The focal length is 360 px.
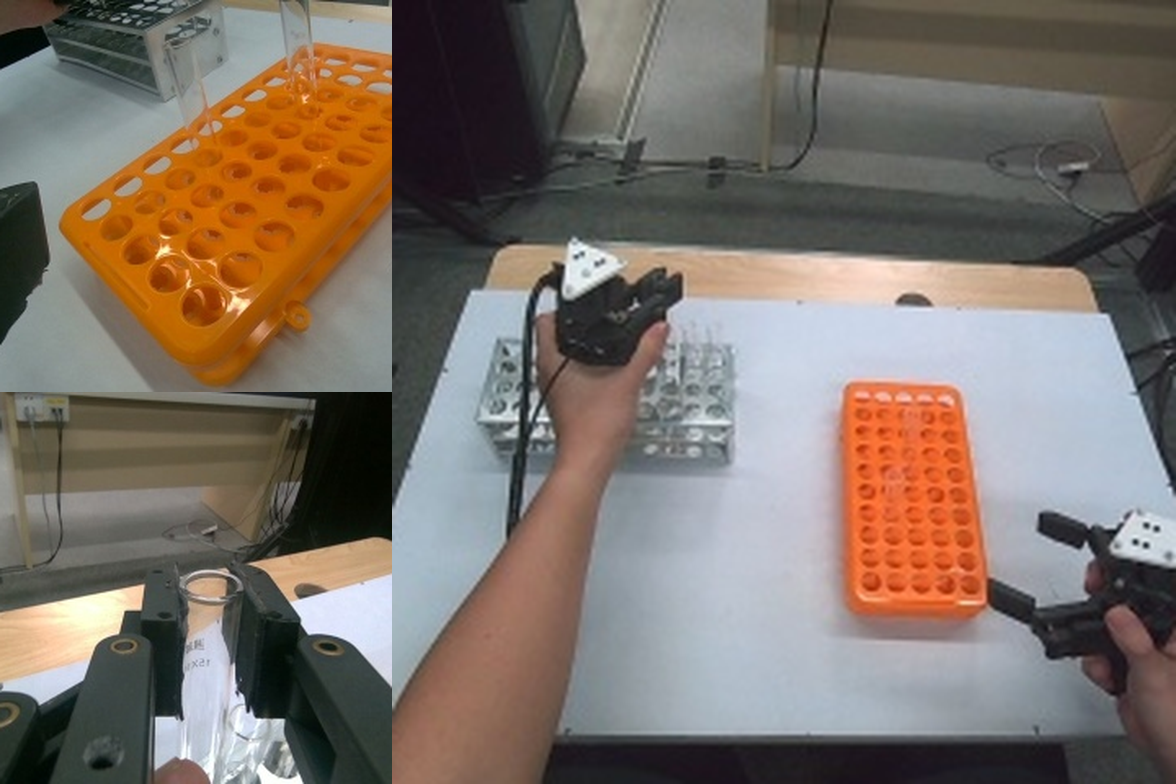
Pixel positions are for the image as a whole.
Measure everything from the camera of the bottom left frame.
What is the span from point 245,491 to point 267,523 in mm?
208

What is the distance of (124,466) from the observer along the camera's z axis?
4.670ft

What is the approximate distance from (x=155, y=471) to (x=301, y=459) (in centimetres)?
73.4

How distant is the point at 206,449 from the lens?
5.090ft

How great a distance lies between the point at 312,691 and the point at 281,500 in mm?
1872

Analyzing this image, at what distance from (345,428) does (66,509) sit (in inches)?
57.50

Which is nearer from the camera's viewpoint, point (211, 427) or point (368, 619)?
point (368, 619)

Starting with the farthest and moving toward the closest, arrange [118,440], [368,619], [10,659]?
1. [118,440]
2. [368,619]
3. [10,659]

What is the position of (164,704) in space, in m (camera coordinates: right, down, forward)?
(-0.008, 0.028, 0.084)

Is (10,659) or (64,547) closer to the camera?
(10,659)

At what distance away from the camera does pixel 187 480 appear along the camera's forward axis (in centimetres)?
160.3

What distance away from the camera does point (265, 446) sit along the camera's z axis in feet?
5.490

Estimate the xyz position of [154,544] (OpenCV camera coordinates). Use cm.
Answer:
(-21.5, -22.1, 179.9)

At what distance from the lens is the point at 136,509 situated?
2.125 m

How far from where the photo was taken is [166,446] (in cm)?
145.5

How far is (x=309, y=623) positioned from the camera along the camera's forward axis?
1.175 ft

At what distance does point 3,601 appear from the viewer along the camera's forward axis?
4.210 feet
